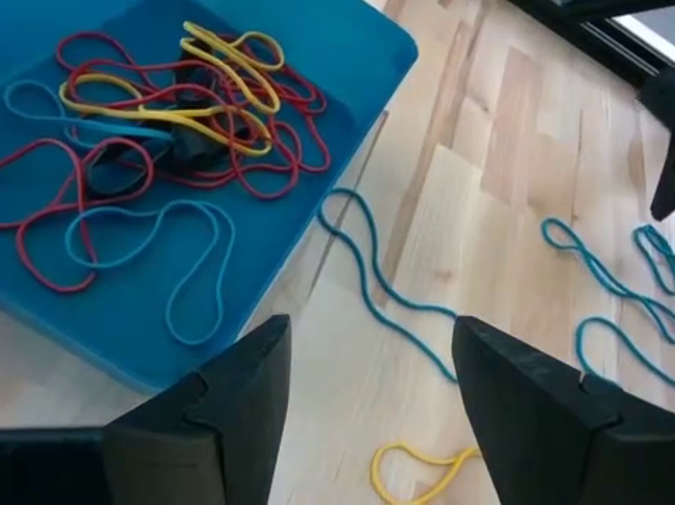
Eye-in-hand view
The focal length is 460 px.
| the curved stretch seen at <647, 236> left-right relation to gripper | right |
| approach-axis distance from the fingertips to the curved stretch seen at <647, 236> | 296 millimeters |
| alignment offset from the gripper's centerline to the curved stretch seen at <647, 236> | right: 273 millimeters; down: 68 millimeters |
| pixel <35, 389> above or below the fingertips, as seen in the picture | below |
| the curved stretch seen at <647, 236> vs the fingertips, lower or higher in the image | higher |
